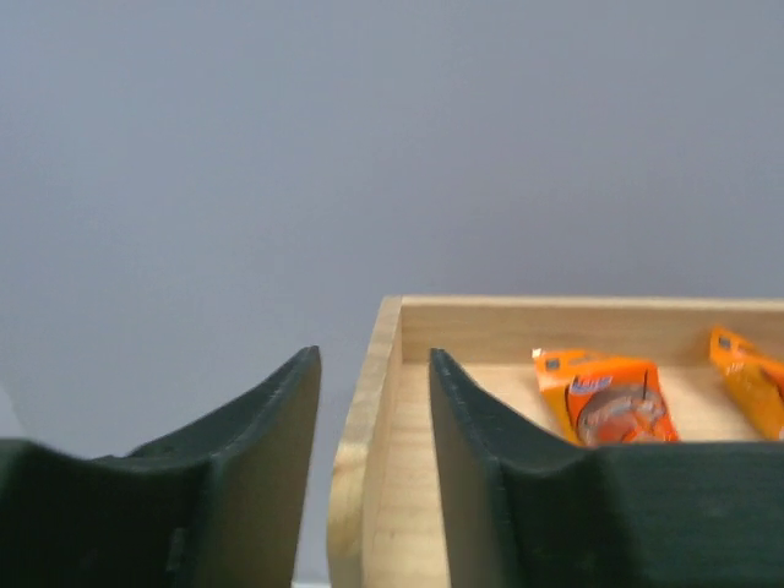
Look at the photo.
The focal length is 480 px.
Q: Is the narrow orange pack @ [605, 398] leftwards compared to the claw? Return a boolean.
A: False
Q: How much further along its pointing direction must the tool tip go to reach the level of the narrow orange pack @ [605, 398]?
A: 4.5 centimeters.
